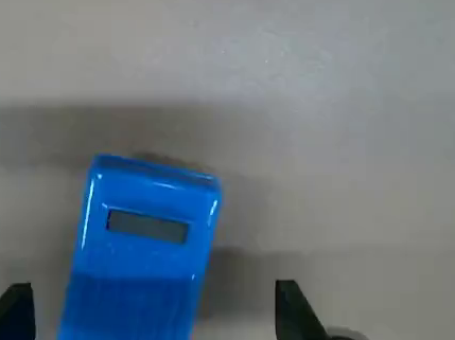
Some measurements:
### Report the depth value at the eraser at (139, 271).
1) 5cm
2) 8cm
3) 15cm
3) 15cm

